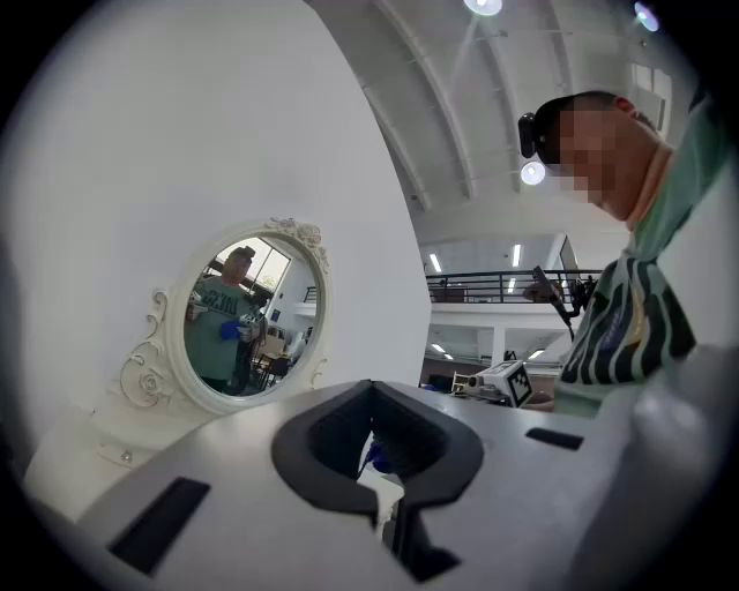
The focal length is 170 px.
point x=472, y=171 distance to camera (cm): 409
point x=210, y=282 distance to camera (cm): 40
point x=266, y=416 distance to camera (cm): 6
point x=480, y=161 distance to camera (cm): 382
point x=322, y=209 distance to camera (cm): 71
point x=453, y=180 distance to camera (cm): 435
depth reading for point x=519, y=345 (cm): 365
